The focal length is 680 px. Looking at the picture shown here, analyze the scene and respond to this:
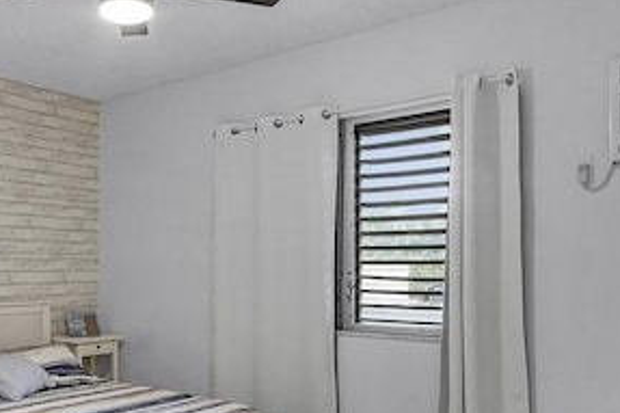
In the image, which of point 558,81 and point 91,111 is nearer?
point 558,81

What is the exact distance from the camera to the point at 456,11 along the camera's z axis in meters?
3.74

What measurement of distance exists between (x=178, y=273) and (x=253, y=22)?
181 centimetres

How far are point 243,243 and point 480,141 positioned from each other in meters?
1.60

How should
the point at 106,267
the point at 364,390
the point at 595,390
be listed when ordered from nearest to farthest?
the point at 595,390 < the point at 364,390 < the point at 106,267

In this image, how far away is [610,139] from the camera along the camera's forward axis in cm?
324

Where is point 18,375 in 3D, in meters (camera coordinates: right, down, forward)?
(-1.61, 0.92, 3.51)

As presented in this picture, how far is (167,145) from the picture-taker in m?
4.86

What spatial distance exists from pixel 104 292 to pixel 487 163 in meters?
3.03

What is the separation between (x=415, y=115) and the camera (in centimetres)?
395

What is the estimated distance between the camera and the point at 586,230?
10.8 ft

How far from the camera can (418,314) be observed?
3844mm

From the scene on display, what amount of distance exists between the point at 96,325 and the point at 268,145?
193cm

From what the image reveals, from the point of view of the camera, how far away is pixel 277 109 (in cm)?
435

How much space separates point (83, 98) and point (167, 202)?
43.3 inches

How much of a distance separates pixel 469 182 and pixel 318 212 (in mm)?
930

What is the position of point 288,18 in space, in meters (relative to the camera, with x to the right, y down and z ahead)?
(-0.13, -0.97, 3.79)

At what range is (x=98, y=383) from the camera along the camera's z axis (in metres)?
3.95

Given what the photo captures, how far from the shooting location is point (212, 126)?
4.64m

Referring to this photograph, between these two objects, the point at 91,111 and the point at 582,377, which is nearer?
the point at 582,377

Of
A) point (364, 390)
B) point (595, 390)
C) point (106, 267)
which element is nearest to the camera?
point (595, 390)

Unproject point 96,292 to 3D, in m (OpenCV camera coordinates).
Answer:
(-1.67, 0.67, 5.13)

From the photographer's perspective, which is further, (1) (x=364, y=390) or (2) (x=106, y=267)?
(2) (x=106, y=267)
